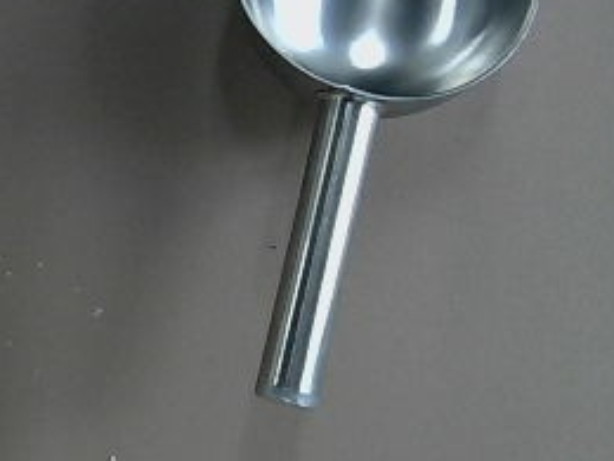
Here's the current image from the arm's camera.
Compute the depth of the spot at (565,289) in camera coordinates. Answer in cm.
39.1 centimeters
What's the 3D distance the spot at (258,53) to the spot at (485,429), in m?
0.149 meters
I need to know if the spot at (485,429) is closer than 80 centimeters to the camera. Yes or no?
yes
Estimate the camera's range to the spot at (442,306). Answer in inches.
15.1 inches
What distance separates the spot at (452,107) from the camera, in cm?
38.9 centimeters
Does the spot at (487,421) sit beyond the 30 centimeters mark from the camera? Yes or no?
yes
